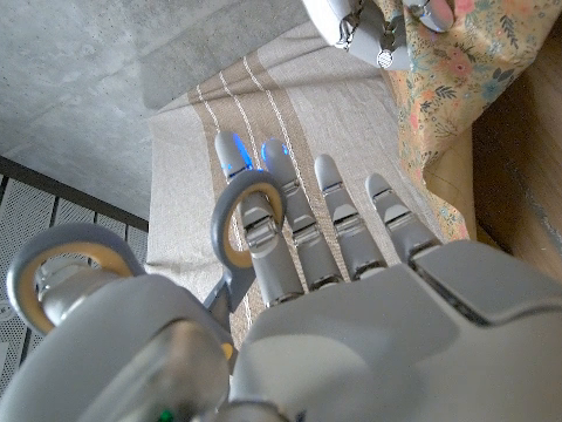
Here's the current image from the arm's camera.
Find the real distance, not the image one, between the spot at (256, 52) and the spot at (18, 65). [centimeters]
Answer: 78.6
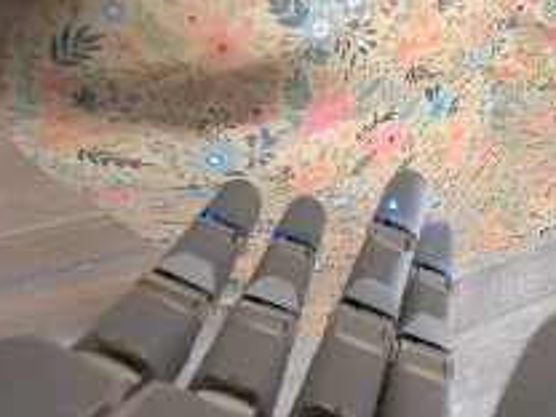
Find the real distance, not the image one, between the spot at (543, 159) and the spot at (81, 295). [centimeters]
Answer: 39.7
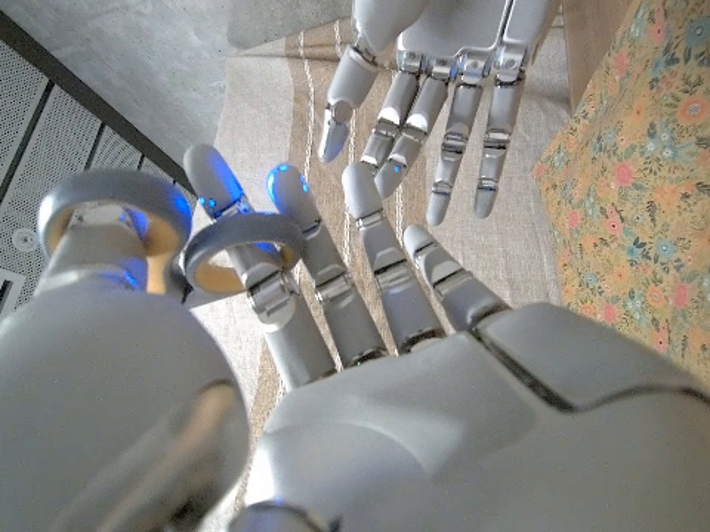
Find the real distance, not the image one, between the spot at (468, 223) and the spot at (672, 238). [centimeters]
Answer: 31.5
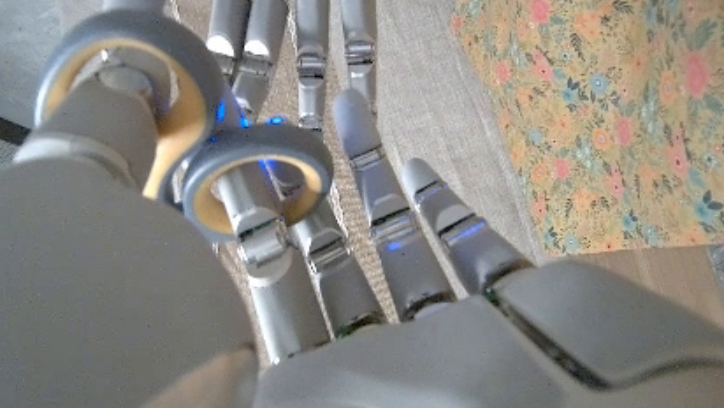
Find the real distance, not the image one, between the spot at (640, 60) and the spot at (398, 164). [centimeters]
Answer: 33.0
